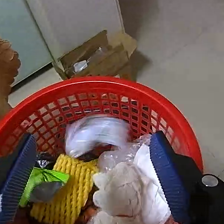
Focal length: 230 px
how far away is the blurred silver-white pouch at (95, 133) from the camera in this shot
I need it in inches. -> 10.1 in
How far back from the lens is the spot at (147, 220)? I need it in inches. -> 7.2 in
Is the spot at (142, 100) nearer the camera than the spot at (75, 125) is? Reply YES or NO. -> YES
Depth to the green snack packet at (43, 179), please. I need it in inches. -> 7.7 in
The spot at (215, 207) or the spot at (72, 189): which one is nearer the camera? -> The spot at (215, 207)
